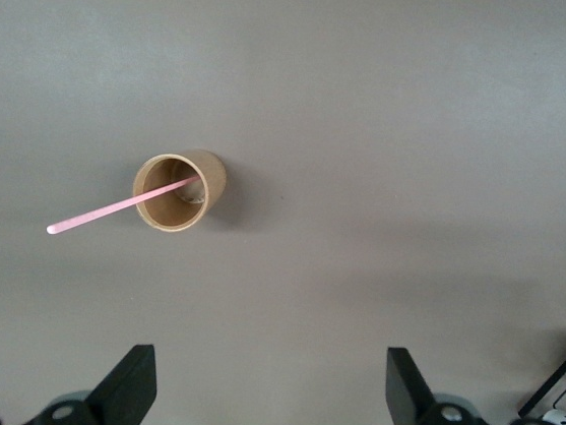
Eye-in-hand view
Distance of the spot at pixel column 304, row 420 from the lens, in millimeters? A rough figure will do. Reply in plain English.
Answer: The depth is 625 mm.
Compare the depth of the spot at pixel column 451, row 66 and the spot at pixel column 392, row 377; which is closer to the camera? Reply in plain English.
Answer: That's the spot at pixel column 392, row 377.
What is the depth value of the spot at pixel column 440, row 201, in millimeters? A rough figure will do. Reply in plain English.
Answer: 547 mm, roughly.
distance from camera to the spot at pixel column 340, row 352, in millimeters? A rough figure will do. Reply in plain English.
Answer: 599 mm or so.
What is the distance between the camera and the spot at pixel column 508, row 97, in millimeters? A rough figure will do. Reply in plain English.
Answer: I'd estimate 516 mm.
